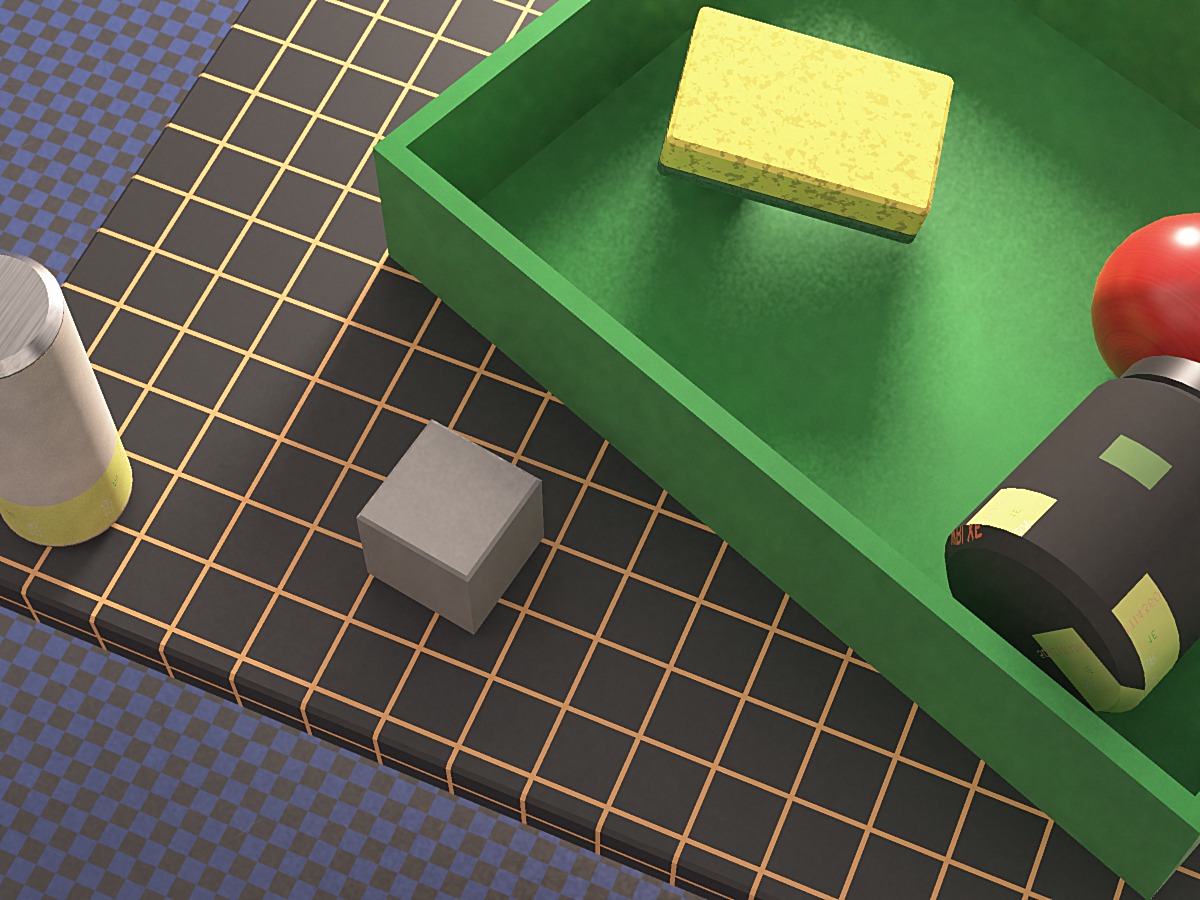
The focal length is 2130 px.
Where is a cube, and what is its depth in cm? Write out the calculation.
Position in the image: (452, 526)
Opposite edges: (409, 596), (492, 453)
Apparent size = √((492 - 409)² + (596 - 453)²) = 165 px
Physical size ≈ 6.6 cm
Depth = focal length · physical size / apparent size = 2130 · 6.6 / 165 = 85.2 cm
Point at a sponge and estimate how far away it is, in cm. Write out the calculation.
Position in the image: (807, 126)
Opposite edges: (677, 89), (938, 162)
Apparent size = √((938 - 677)² + (162 - 89)²) = 271 px
Physical size ≈ 10.9 cm
Depth = focal length · physical size / apparent size = 2130 · 10.9 / 271 = 85.7 cm
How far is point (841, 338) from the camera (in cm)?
87.8
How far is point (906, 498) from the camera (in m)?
0.84
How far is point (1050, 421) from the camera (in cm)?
85.9
